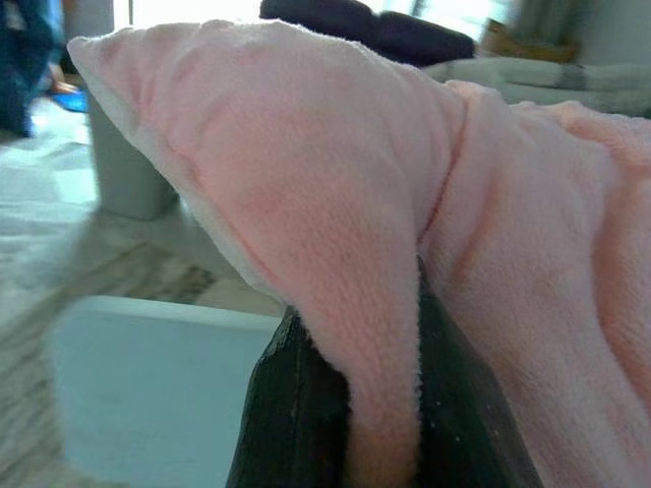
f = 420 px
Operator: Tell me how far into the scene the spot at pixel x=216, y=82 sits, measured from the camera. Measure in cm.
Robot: Around 9.2 cm.
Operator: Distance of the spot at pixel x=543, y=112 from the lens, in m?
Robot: Roughly 0.136 m from the viewpoint.
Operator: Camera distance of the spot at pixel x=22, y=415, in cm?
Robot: Looks like 84.7 cm.
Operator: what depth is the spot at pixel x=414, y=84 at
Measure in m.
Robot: Maybe 0.112 m.
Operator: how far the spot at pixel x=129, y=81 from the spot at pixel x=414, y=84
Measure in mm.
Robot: That's roughly 79 mm.
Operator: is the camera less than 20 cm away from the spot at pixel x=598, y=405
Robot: yes
